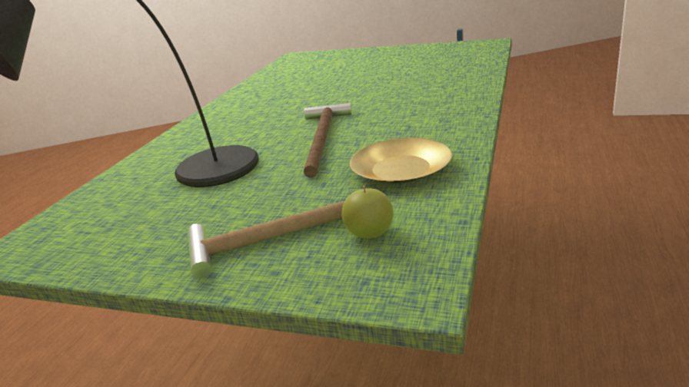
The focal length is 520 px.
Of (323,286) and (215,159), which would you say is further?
(215,159)

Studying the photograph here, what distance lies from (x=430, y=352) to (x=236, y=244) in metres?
0.84

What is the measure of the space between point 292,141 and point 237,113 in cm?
30.2

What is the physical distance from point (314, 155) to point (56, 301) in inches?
18.94

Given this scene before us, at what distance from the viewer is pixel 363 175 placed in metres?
0.87

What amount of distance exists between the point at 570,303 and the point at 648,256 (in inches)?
14.15

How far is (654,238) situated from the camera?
5.638ft

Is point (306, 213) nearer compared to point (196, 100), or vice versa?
point (306, 213)

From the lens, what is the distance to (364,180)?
90.7 cm

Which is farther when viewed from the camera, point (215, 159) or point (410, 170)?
point (215, 159)

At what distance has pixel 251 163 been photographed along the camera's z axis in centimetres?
100.6

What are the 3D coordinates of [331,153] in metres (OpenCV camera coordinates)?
(-0.027, -0.079, 1.033)

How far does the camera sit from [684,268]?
1.57 meters

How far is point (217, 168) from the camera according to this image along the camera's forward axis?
3.279 feet

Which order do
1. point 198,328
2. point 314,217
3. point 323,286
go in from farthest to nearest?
point 198,328 → point 314,217 → point 323,286

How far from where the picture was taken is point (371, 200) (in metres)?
0.71

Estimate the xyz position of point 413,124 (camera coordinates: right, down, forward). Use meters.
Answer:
(0.147, -0.147, 1.112)

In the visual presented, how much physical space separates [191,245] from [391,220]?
28.7 cm

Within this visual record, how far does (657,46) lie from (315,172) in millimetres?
2229

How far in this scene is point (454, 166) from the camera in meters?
0.91

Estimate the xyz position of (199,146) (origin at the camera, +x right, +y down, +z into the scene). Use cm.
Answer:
(-32.7, -10.7, 117.4)

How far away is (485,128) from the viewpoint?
1.04 m

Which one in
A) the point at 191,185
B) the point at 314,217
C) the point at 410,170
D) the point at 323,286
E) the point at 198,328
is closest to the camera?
the point at 323,286
